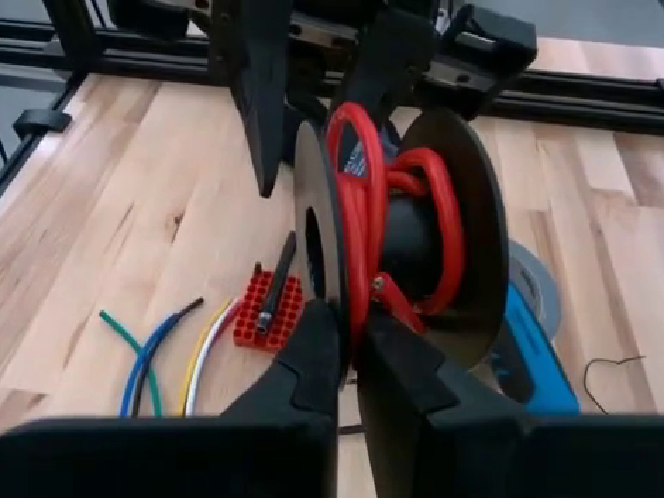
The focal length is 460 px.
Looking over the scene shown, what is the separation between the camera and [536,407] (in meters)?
0.237

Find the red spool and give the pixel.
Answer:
(391, 229)

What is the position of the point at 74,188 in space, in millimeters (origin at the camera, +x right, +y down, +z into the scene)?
(-257, -60, 434)

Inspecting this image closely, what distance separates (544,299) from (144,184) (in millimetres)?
368

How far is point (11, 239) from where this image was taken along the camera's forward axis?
39.4 centimetres

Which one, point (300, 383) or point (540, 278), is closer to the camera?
point (300, 383)

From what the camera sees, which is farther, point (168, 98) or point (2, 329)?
point (168, 98)

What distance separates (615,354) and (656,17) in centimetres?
267.7

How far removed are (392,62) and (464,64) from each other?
0.045 metres

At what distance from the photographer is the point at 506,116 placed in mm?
541

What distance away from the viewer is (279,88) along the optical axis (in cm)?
17.1

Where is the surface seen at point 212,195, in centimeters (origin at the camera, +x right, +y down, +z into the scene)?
(-11.9, -5.3, 44.2)

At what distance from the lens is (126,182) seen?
443mm

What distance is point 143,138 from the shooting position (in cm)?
48.1

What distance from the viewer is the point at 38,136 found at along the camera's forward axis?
18.67 inches

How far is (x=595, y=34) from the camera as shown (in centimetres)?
221.5

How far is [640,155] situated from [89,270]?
0.574 m

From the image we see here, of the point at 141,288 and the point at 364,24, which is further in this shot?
the point at 141,288
